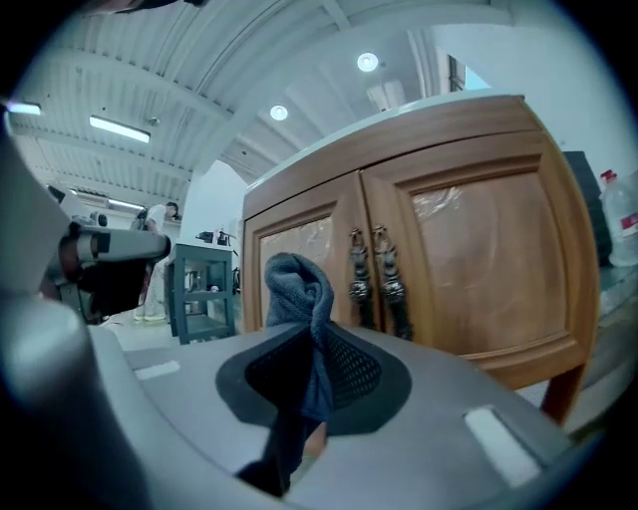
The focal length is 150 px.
Estimate the real-world distance between pixel (234,149) and pixel (414,225).

approx. 802.5 centimetres

Estimate the real-world distance between pixel (369,302) and pixel (216,313).

approx. 145.4 centimetres

Estimate the real-world distance between pixel (228,326) and pixel (243,233).

approx. 98.8 centimetres

